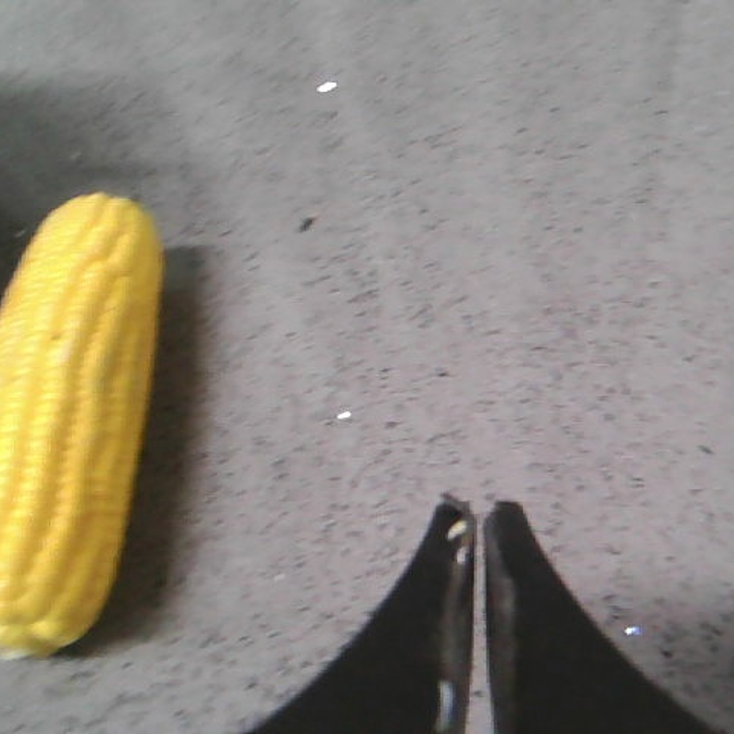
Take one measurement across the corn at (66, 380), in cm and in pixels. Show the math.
Physical span ~ 14.7 cm
Edges: (43, 655), (83, 197)
Span in the image = sqrt((83 - 43)**2 + (655 - 197)**2) = 460 px
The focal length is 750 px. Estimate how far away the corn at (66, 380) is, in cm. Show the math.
Distance = focal length * physical span / span in the image = 750 * 14.7 / 460 = 24.0 cm
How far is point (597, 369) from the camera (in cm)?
25.7
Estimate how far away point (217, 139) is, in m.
0.34
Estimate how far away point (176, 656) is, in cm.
20.8
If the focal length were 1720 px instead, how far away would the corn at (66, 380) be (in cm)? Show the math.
Distance = focal length * physical span / span in the image = 1720 * 14.7 / 460 = 55.0 cm
